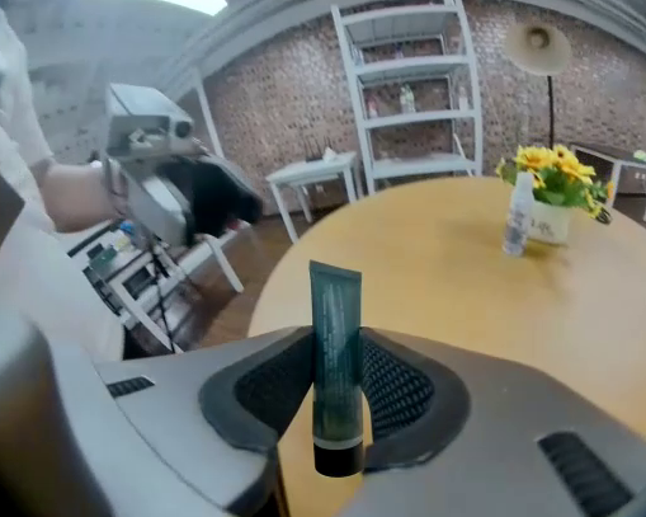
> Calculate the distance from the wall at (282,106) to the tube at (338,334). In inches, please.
104.9 in.
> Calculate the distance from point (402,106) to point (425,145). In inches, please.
27.0 in.
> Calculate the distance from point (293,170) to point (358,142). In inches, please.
33.3 in.
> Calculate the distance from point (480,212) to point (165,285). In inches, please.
112.1 in.
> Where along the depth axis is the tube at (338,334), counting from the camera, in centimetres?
11.0 cm.
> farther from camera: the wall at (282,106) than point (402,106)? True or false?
True.
